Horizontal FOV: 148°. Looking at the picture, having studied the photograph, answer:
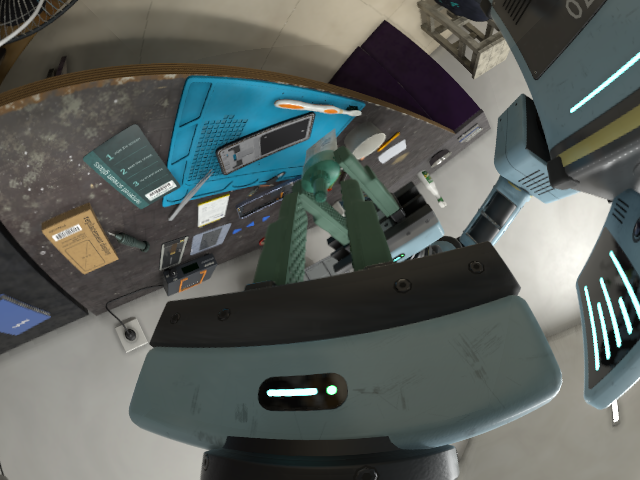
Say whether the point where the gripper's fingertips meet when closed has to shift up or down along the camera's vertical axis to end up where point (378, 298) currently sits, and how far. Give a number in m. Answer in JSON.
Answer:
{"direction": "down", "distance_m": 0.039}

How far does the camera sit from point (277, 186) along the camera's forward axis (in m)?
0.54

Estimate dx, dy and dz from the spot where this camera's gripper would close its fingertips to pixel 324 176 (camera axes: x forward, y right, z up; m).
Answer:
(0.017, 0.001, 0.019)

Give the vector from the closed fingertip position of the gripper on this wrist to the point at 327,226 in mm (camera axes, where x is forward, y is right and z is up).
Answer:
(61, 4, -13)

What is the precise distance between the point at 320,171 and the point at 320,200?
0.03m

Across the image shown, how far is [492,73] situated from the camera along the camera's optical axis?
4.036 feet

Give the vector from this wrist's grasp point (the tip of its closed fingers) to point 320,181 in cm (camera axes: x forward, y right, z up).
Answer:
(1.1, -0.2, 1.4)

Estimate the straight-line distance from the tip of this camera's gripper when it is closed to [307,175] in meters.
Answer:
0.04

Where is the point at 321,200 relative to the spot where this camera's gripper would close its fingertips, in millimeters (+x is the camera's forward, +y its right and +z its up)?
(4, -1, 0)

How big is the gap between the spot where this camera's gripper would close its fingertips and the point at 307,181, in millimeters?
37

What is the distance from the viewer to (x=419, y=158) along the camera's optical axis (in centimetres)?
108.9

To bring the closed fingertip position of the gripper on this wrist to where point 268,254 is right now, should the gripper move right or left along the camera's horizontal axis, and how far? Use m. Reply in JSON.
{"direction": "left", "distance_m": 0.024}

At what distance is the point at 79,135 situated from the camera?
144mm

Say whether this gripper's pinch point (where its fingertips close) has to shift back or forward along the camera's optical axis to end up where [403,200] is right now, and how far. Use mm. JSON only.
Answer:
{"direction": "forward", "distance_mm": 85}

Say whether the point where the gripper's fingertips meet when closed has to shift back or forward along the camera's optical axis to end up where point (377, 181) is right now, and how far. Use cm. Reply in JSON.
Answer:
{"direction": "forward", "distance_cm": 3.4}

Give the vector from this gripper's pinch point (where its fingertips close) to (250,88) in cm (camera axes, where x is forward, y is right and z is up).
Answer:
(9.3, -8.3, 15.2)

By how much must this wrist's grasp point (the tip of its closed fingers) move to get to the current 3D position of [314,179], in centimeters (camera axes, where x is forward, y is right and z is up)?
(1.7, -0.6, 1.7)

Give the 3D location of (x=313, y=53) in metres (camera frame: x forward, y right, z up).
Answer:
(1.072, -0.035, 1.003)
